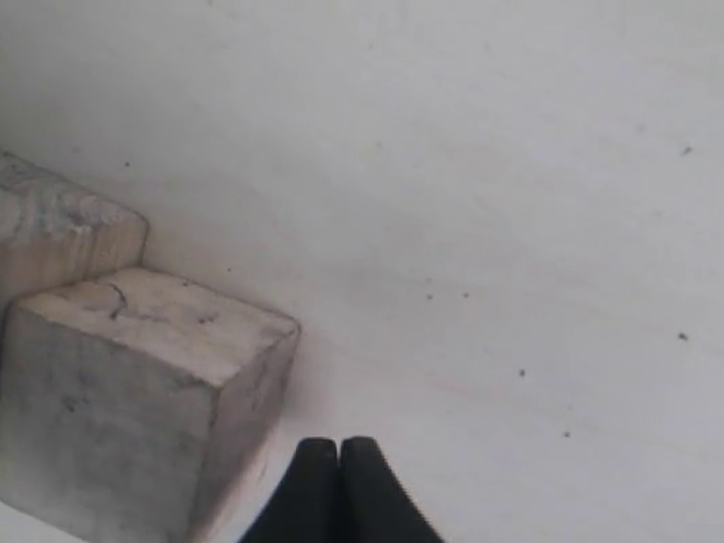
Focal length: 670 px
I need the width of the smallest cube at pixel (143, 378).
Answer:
0.047 metres
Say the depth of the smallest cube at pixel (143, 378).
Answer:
0.104 metres
